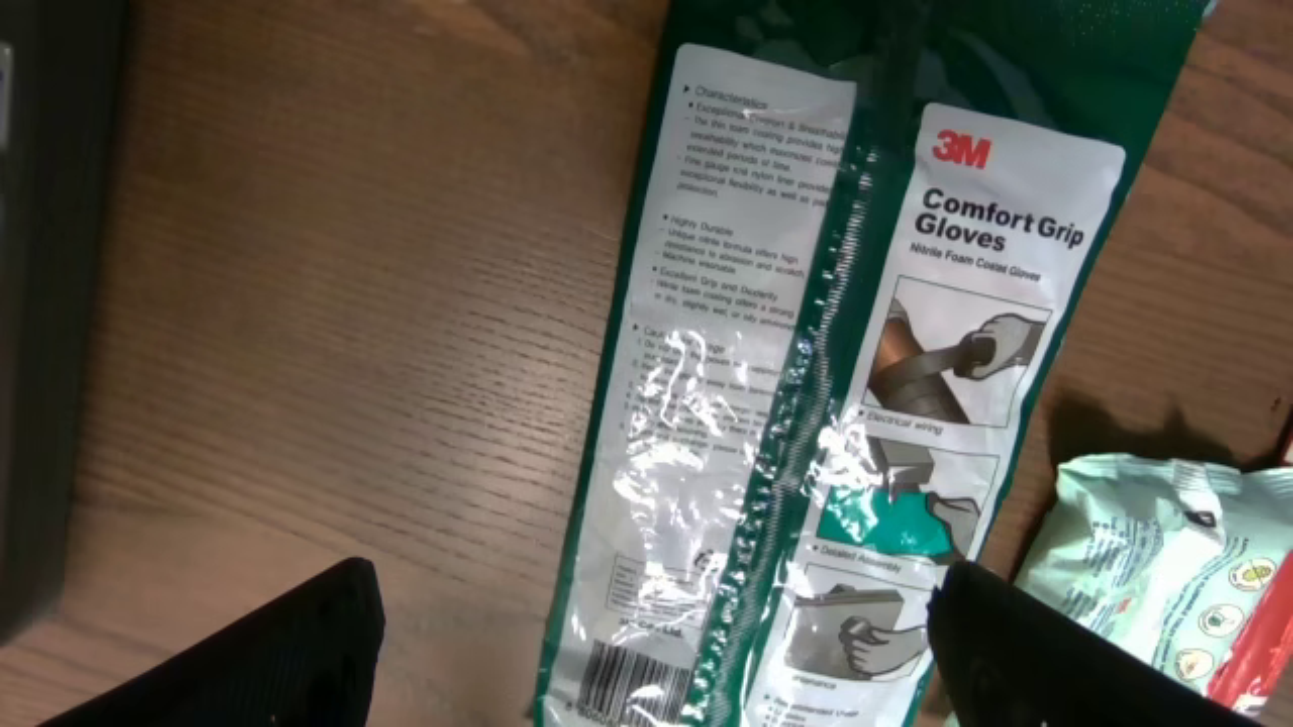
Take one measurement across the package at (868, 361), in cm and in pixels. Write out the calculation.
True size ≈ 12.8 cm
Edge pixels: (613, 312), (1033, 394)
Apparent size = √((1033 - 613)² + (394 - 312)²) = 428 px
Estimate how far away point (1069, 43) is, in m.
0.173
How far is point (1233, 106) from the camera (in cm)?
18.4
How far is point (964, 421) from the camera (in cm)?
19.6
